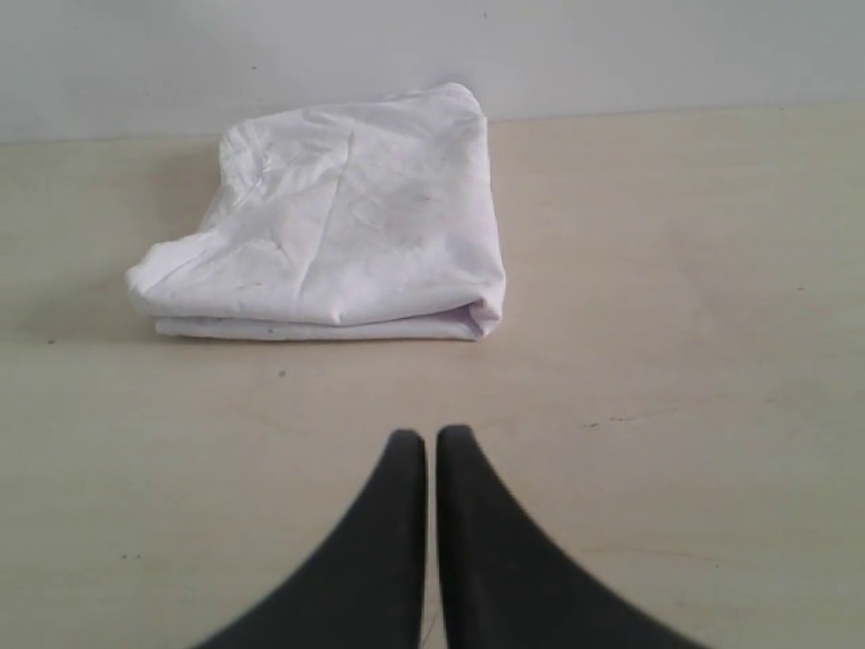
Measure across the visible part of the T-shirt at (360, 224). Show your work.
Actual size ≈ 23.0 cm
Edges: (148, 250), (493, 208)
Size in pixels = √((493 - 148)² + (250 - 208)²) = 348 px
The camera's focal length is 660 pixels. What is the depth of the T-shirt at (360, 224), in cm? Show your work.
Distance from the camera = focal length × actual size / size in pixels = 660 × 23.0 / 348 = 43.6 cm
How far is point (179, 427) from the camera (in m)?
0.367
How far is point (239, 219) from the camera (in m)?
0.490
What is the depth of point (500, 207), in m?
0.520
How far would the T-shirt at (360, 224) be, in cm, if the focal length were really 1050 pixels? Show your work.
Distance from the camera = focal length × actual size / size in pixels = 1050 × 23.0 / 348 = 69.4 cm
